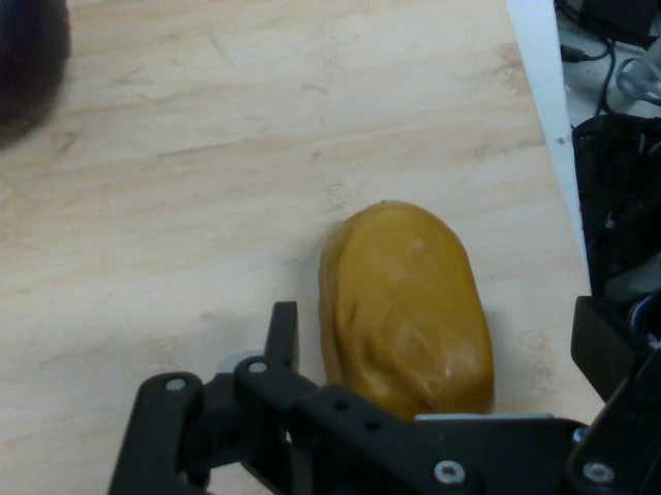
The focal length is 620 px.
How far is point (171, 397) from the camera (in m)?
0.12
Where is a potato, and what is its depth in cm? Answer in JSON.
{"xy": [408, 299], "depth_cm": 17.8}
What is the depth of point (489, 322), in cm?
22.2
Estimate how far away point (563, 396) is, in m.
0.22
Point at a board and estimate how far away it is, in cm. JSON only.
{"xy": [208, 155], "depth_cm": 23.5}
